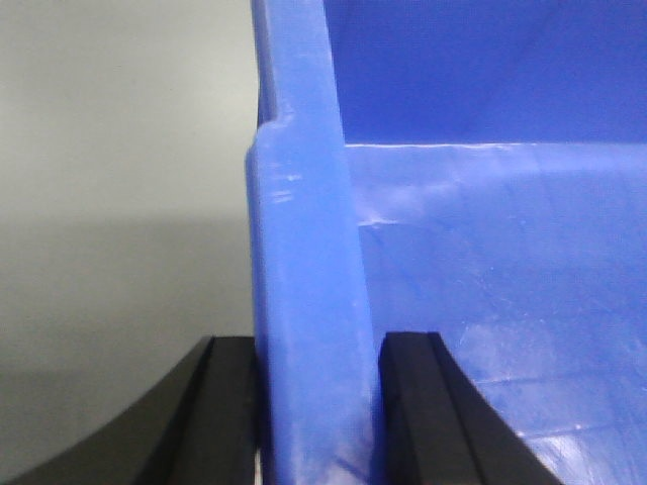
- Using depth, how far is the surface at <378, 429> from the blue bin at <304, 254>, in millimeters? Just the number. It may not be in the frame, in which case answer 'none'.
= 33
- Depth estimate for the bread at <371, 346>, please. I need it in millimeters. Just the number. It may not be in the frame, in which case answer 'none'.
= none
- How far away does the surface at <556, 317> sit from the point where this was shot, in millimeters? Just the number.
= 292
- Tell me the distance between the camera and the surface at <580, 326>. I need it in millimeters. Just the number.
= 299
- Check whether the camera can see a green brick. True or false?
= false
